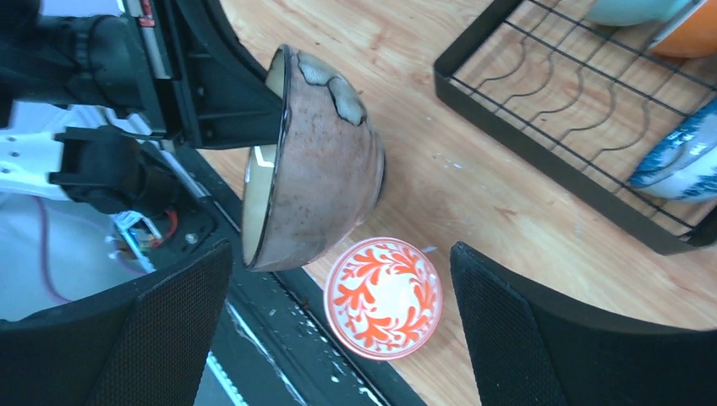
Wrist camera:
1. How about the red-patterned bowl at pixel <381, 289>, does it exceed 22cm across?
no
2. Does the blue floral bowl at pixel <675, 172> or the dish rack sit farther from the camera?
the dish rack
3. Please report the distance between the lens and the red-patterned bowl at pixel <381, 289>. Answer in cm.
38.8cm
